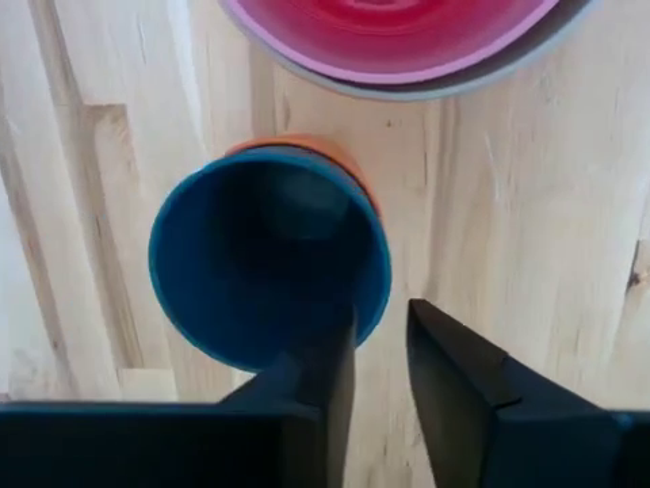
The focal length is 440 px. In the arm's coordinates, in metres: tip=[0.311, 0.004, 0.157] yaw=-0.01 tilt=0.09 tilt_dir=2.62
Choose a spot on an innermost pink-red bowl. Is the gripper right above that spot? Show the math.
Innermost pink-red bowl: pixel (367, 41)
Going straight down, the gripper lands at: (376, 198)
Gap right in the image: about -0.006 m
Gap up in the image: about 0.080 m
Image right, in the arm's axes = (cos(yaw), sin(yaw)) = (cos(-0.01), sin(-0.01)) = (1.000, -0.010)
Image up, in the arm's axes = (-sin(yaw), cos(yaw)) = (0.010, 1.000)
Move = gap right * image right + gap up * image up = -0.006 * (1.000, -0.010) + 0.080 * (0.010, 1.000) = (-0.005, 0.080) m
New position = tip + move = (0.311, 0.004) + (-0.005, 0.080) = (0.306, 0.084) m
Distance to move = sqrt((-0.005)^2 + 0.080^2) = 0.080 m
Lined up (within 0.02 m)? 0.080 >= 0.02, so no
